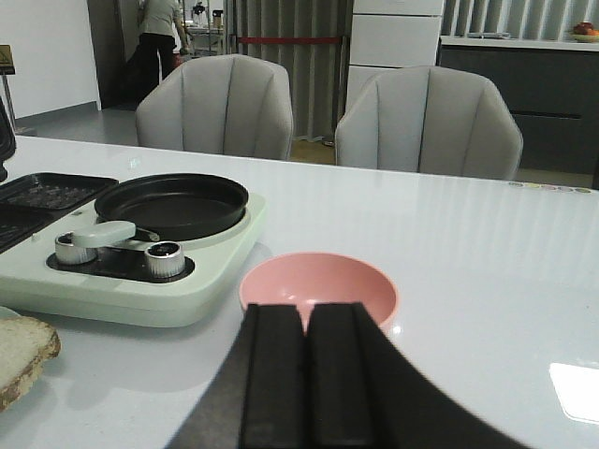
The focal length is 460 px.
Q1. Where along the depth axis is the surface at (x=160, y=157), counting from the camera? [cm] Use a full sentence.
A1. The surface at (x=160, y=157) sits 92.3 cm from the camera.

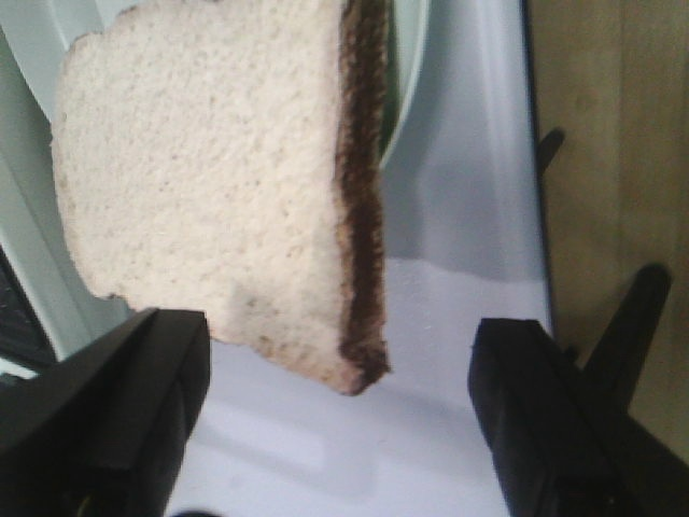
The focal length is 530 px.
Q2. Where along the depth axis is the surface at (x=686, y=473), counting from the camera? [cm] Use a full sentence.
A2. The surface at (x=686, y=473) sits 7.0 cm from the camera.

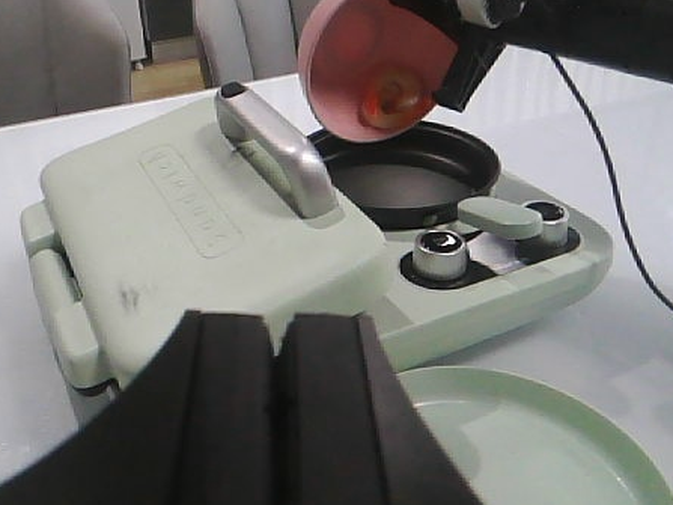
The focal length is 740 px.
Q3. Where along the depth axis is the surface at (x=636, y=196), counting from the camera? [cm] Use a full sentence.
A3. The surface at (x=636, y=196) sits 69.6 cm from the camera.

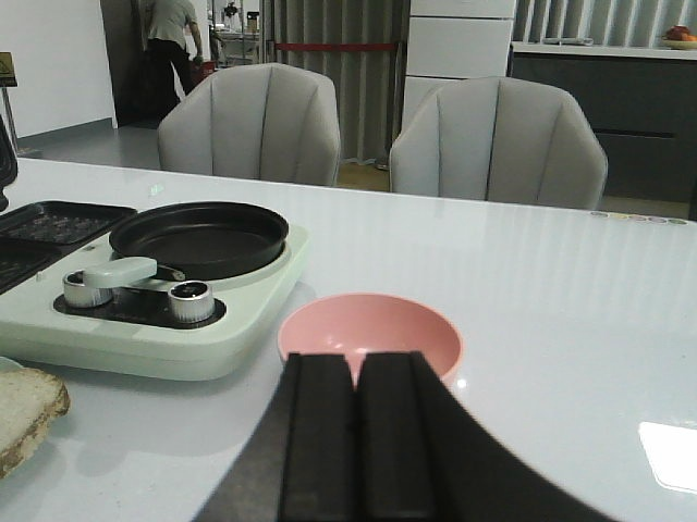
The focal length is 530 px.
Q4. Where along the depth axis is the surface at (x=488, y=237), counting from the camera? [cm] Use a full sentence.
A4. The surface at (x=488, y=237) sits 73.0 cm from the camera.

